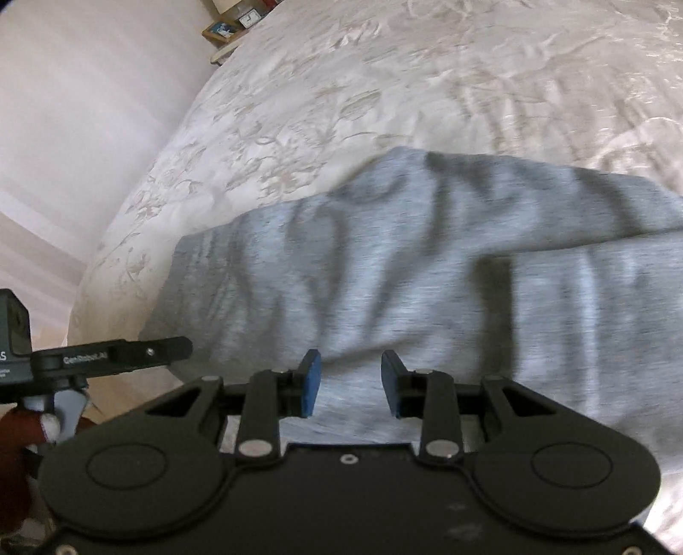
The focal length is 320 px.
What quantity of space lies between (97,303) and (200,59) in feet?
5.323

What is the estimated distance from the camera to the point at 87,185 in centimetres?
94.8

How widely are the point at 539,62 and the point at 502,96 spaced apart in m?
0.091

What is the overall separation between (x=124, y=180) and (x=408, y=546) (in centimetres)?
156.7

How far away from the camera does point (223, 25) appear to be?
131.8 centimetres

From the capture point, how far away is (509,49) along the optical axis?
0.288 metres

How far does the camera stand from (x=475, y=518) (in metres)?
0.039

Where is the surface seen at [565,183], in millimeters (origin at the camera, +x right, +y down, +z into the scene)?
(165, -79, 199)

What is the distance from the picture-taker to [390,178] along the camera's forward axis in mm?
278

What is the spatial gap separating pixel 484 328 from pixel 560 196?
12.0 cm

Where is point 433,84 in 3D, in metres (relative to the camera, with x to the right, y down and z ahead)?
(0.096, -0.240, 0.318)

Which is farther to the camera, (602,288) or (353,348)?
(353,348)

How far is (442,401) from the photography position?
77 millimetres

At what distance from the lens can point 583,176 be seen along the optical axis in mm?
193

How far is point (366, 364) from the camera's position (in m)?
0.208

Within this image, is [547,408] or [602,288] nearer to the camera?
[547,408]

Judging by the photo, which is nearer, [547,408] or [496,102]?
[547,408]
